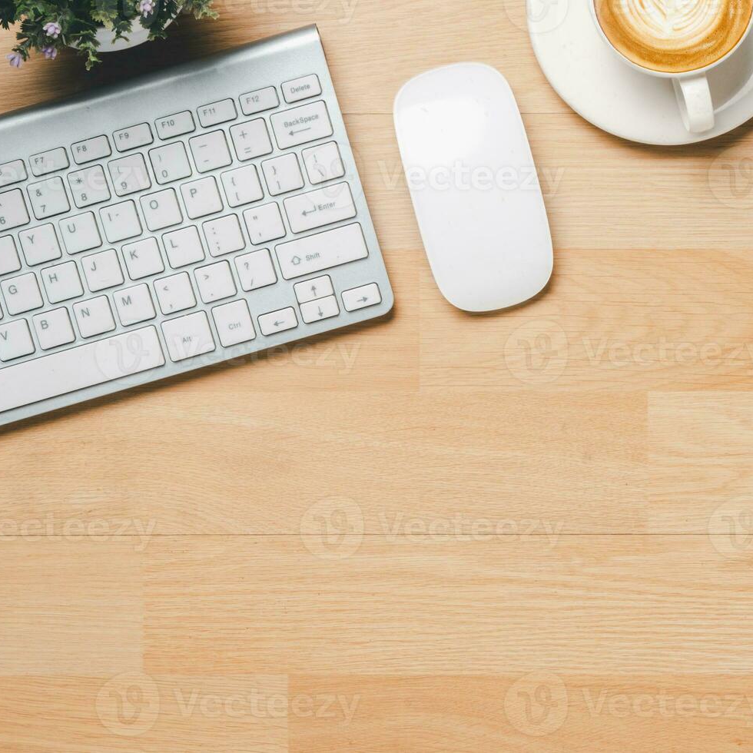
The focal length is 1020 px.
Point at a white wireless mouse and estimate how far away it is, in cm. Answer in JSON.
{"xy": [473, 186], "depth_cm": 46.4}
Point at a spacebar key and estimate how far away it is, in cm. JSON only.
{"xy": [64, 372], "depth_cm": 46.8}
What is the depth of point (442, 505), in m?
0.493
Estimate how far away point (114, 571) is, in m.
0.495
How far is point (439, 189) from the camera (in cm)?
46.4
